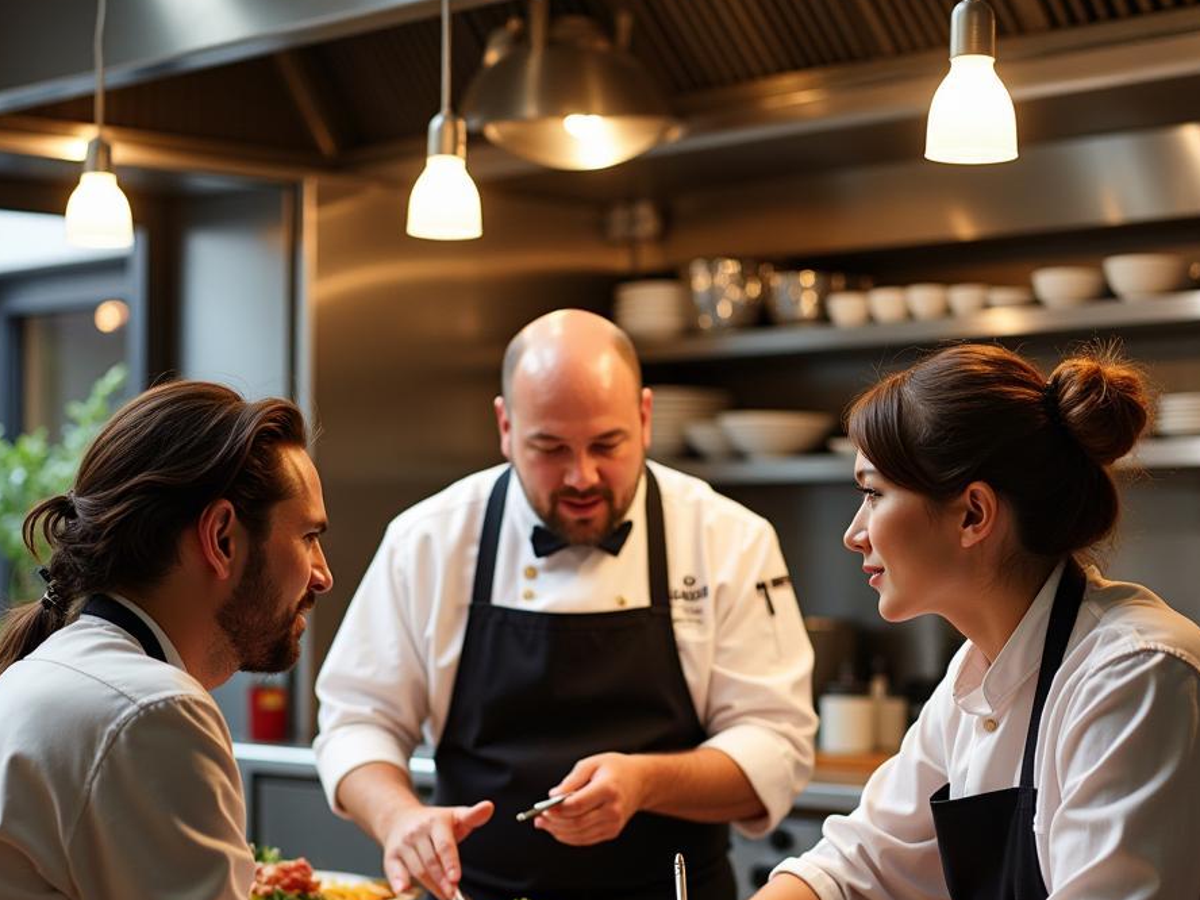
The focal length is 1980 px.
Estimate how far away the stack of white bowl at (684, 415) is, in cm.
509.0
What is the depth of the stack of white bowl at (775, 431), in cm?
487.5
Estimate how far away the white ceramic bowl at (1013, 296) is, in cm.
447.7
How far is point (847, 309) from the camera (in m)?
4.691
